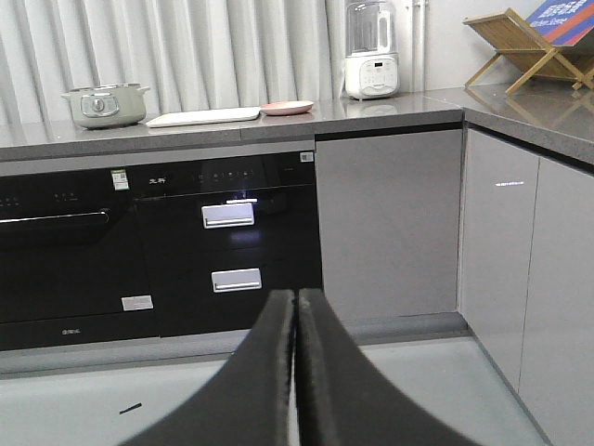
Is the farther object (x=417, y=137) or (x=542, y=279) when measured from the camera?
(x=417, y=137)

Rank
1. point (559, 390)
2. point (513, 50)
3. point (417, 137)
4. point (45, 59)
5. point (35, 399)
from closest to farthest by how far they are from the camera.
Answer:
point (559, 390) → point (417, 137) → point (35, 399) → point (513, 50) → point (45, 59)

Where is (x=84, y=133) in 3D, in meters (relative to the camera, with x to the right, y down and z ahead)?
(-0.714, -0.258, 1.557)

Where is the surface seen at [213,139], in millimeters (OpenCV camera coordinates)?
(-258, -216, 1418)

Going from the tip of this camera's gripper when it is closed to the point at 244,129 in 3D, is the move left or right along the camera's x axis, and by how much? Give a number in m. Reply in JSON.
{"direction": "left", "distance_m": 0.160}

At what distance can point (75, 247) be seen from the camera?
1.519 metres

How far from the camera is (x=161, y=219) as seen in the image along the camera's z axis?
1513 mm

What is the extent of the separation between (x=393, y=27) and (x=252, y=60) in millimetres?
596

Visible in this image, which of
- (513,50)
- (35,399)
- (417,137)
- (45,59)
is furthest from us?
(45,59)

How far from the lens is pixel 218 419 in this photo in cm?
6.3

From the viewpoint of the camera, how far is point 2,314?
158.8cm

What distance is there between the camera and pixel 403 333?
5.595ft

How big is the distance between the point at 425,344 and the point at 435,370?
5.86 inches

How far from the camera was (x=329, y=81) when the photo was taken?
2.006 meters

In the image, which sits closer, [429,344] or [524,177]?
[524,177]

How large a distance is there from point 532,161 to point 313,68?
1161 millimetres

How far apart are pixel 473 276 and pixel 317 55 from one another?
3.600ft

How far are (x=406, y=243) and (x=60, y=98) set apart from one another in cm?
157.8

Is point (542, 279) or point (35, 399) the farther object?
point (35, 399)

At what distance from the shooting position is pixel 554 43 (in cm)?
156.9

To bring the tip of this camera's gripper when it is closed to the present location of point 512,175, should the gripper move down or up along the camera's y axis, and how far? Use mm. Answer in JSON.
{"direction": "up", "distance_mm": 116}

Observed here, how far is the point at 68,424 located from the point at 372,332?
1.049 meters

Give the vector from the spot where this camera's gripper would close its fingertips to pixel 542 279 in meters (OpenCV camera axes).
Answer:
(0.560, 0.128, 0.934)

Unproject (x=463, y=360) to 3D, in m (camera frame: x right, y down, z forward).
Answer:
(0.563, 0.508, 1.561)

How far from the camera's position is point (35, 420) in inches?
57.91

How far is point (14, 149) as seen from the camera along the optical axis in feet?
4.634

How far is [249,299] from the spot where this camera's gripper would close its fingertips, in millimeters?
1543
